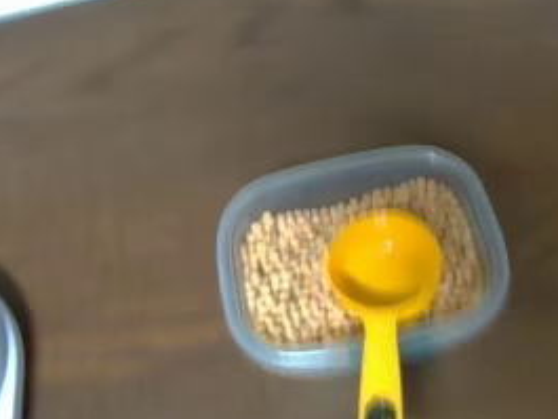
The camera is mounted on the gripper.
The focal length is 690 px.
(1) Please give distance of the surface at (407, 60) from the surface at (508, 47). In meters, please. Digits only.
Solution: 0.080
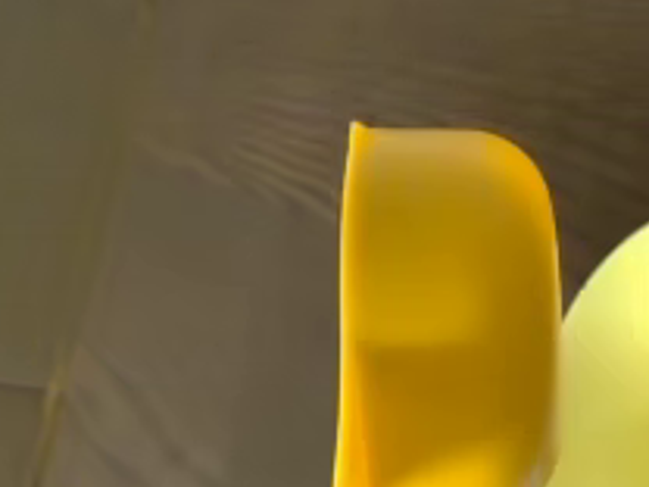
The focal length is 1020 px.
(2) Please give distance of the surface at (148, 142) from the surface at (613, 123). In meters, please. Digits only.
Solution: 0.549
